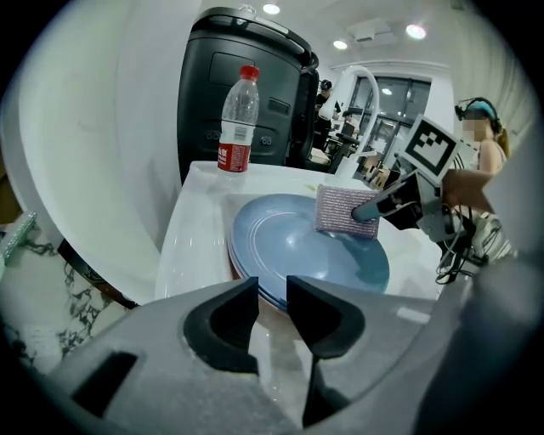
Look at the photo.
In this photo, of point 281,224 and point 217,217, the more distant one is point 281,224.
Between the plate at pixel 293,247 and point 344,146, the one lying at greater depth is point 344,146.
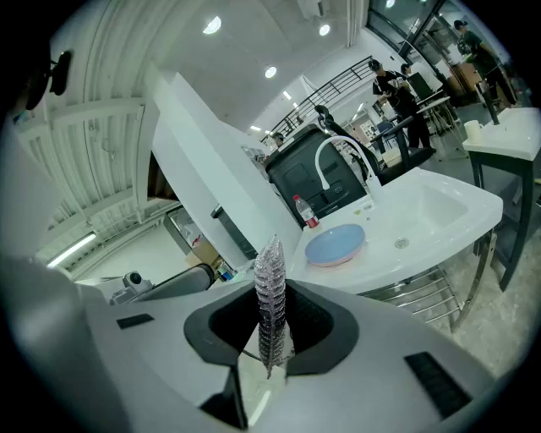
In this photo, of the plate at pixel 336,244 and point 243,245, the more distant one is point 243,245.
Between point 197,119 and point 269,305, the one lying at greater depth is point 197,119.
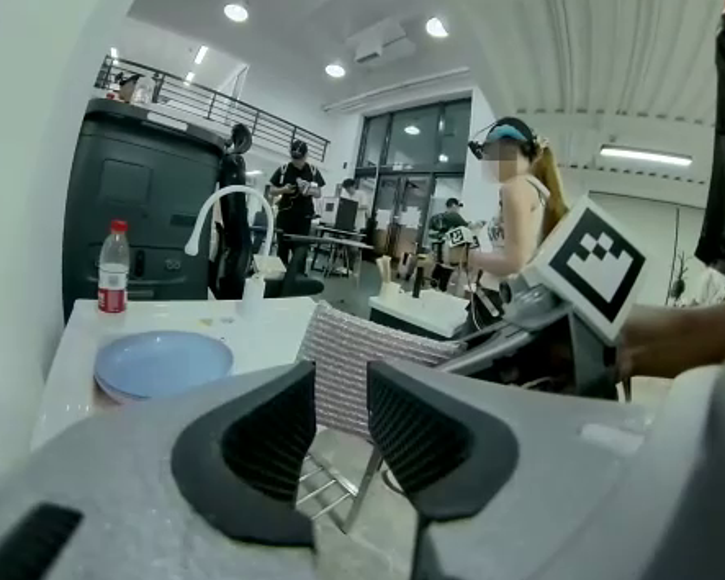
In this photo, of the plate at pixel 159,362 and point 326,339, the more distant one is the plate at pixel 159,362.
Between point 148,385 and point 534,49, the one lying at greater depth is point 534,49.
